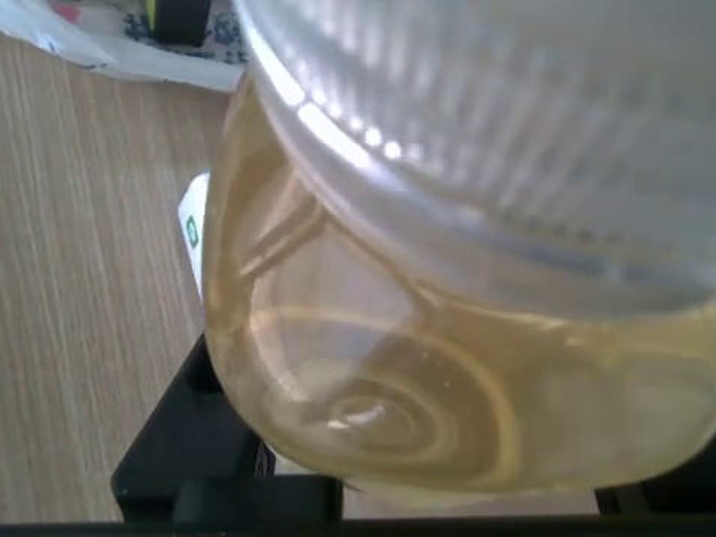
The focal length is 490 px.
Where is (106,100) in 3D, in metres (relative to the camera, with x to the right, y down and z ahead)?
(-0.169, -0.113, 0.328)

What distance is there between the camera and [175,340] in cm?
30.3

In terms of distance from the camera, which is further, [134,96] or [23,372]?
[134,96]

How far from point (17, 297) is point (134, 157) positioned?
11.2 centimetres

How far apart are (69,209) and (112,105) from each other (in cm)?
8.1

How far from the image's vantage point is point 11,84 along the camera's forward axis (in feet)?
1.002

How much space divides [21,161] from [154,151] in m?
0.076

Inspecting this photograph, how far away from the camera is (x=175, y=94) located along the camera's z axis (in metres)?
0.351

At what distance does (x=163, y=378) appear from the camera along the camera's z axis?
29.4 cm

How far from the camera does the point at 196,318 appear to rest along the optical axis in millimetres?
311

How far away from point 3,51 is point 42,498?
27.0 centimetres

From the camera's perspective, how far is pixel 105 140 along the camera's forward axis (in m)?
0.320

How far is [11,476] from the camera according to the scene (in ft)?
0.822

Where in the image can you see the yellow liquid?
(491, 360)

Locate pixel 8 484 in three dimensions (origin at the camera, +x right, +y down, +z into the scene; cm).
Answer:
(-17.8, 11.0, 25.0)

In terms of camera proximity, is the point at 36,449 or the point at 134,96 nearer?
the point at 36,449

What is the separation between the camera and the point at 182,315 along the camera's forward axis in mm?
309
